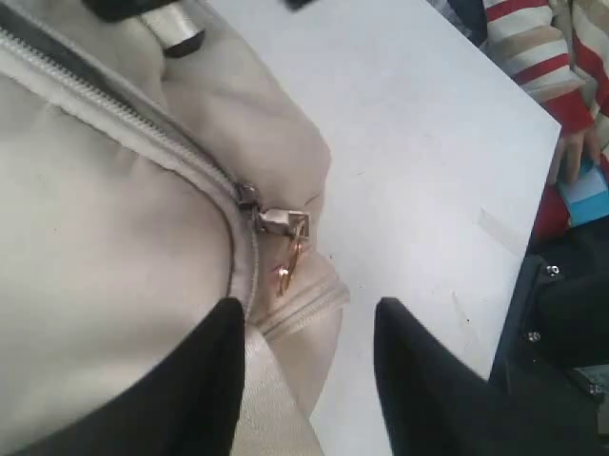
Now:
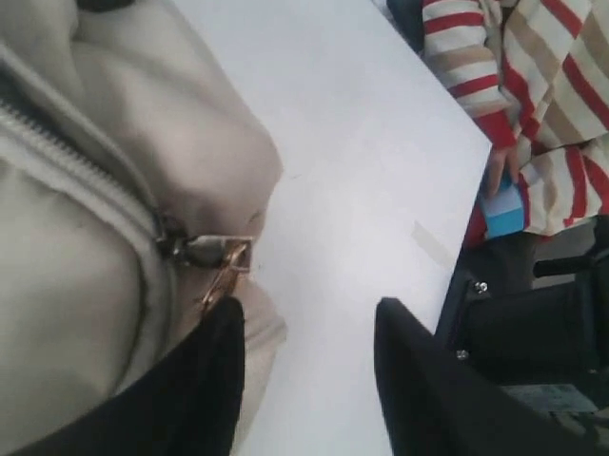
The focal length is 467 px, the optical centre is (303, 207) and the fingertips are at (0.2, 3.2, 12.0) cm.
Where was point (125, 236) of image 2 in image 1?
[217, 202]
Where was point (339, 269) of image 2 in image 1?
[402, 252]
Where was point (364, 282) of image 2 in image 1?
[428, 264]
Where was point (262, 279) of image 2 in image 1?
[324, 252]
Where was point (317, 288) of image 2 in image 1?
[381, 268]
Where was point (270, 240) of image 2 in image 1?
[333, 226]
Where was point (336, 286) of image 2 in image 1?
[400, 267]
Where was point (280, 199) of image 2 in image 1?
[341, 191]
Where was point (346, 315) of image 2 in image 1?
[412, 294]
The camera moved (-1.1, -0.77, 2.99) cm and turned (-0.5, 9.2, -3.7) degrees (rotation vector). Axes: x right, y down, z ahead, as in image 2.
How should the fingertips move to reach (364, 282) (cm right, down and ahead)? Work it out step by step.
Match in image 1: (428, 264)
Lens distortion: small, but the point shifts too little to triangulate reliably
Estimated depth ≈ 36.7 cm
Right of the camera = (x - centre x) · depth / focal length = (364 - 303) · 36.7 / 467 = 4.8 cm
Down from the camera = (y - centre y) · depth / focal length = (282 - 207) · 36.7 / 467 = 5.9 cm
From the fingertips = (right, down, depth) - fingertips = (4.8, 5.9, 36.7) - (0.2, 3.2, 12.0) = (4.6, 2.7, 24.7) cm
Between the fingers? no
